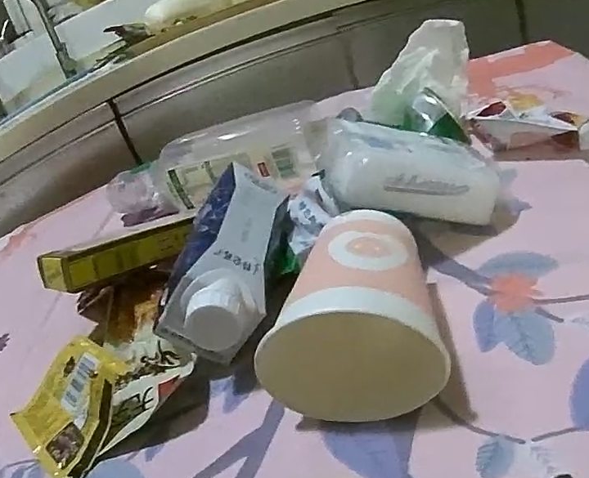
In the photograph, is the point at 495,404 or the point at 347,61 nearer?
the point at 495,404

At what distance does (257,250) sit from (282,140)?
12.4cm

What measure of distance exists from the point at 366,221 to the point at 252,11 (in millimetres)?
647

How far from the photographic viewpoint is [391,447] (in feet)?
0.63

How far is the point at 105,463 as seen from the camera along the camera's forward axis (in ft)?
0.77

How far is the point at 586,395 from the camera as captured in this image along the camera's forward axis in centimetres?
17.5

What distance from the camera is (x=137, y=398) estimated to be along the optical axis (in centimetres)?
25.4

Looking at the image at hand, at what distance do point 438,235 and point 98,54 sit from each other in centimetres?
110.6

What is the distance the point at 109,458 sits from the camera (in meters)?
0.24

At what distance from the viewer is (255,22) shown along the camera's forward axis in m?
0.76

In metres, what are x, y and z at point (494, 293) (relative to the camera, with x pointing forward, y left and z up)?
(0.239, -0.101, -0.025)

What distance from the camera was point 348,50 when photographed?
0.82 m

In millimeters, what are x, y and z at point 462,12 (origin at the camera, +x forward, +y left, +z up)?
(838, -300, 440)

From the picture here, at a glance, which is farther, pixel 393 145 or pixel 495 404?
pixel 393 145

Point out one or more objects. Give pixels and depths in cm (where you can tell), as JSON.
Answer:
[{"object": "white cap", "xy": [218, 310], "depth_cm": 22.3}, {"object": "yellow foil wrapper", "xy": [69, 403], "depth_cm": 27.7}, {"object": "tipped pink paper cup", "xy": [360, 325], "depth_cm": 17.5}, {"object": "clear plastic bottle", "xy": [241, 158]}, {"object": "white tissue pack", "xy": [413, 178], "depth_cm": 25.5}]

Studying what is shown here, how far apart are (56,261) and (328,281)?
0.18 meters

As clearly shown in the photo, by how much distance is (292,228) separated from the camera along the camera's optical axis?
315 millimetres

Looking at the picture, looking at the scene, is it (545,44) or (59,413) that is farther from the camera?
(545,44)
